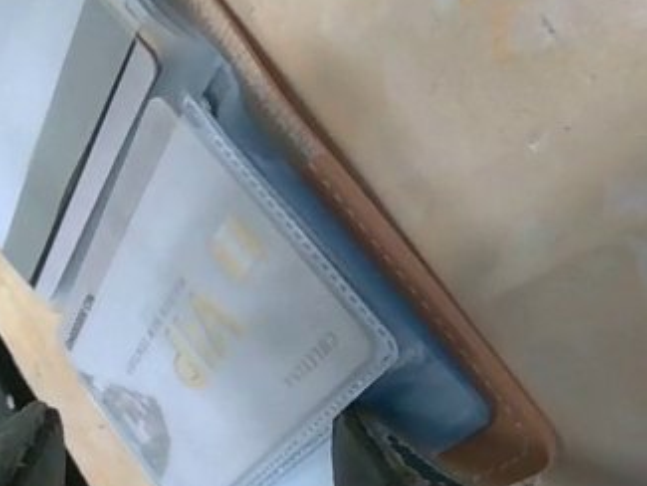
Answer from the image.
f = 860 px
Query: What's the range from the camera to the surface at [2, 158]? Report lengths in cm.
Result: Its depth is about 18.3 centimetres.
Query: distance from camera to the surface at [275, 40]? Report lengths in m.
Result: 0.137 metres, roughly.
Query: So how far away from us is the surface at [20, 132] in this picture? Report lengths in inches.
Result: I'd say 6.9 inches.
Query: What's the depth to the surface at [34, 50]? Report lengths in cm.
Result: It's about 16.0 centimetres away.
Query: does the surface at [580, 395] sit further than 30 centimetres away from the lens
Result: no
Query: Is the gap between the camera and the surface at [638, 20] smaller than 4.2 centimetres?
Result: no
